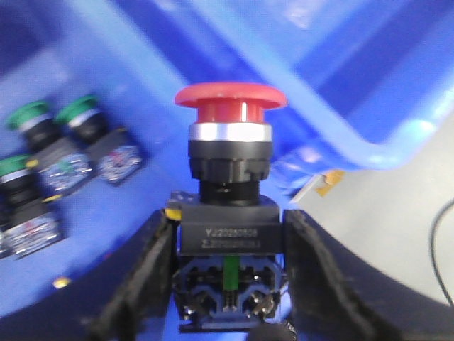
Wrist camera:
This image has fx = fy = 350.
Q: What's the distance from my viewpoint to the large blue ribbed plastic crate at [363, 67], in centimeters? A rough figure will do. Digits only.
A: 40
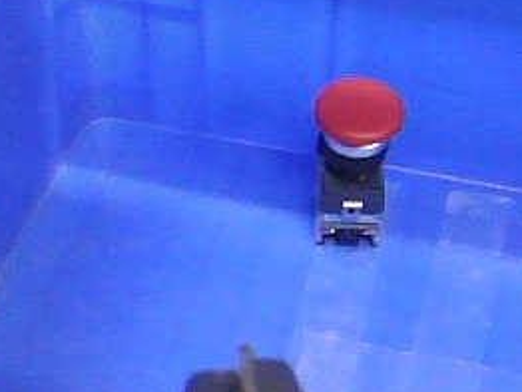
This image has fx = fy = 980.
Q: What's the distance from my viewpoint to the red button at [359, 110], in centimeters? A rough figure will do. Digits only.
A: 42
